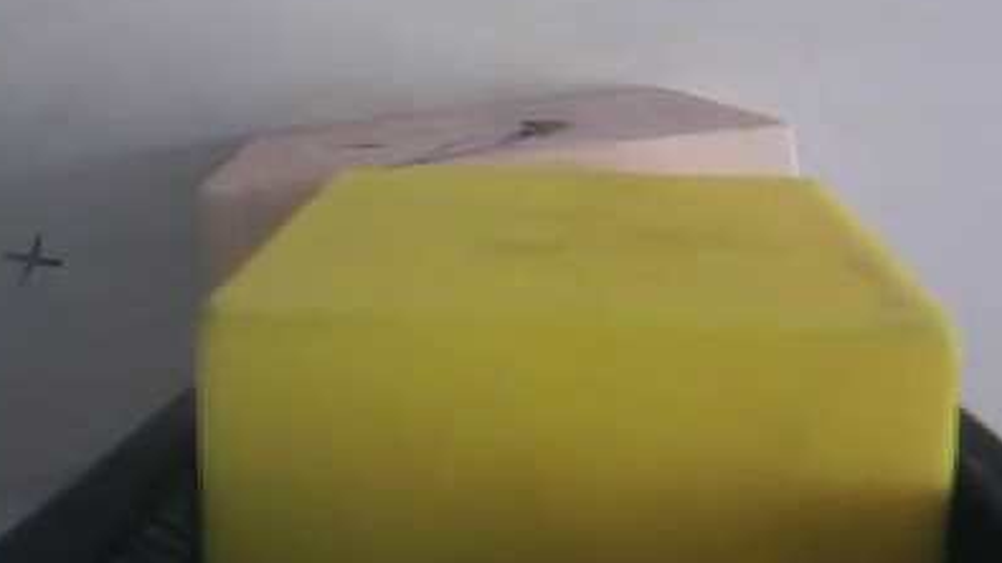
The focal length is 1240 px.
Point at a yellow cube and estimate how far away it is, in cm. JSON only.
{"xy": [579, 452], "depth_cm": 9.6}
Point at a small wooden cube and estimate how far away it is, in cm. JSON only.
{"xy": [630, 128], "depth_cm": 18.0}
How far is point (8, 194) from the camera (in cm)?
22.7
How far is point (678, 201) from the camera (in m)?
0.14
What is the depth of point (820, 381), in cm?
9.6
